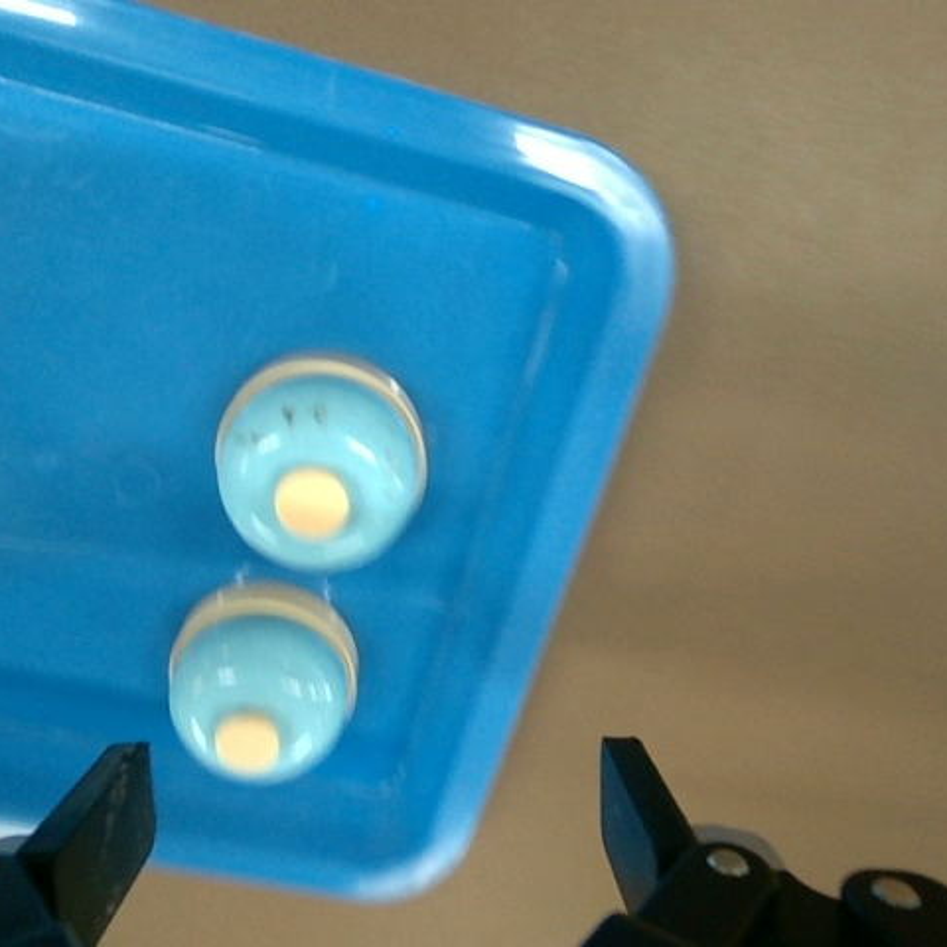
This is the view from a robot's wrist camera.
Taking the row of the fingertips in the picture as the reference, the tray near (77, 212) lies above it.
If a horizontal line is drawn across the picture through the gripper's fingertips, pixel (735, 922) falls below it.
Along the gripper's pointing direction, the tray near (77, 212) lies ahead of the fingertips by 0.070 metres.
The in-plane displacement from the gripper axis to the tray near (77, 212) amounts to 0.088 metres to the left and 0.128 metres up.
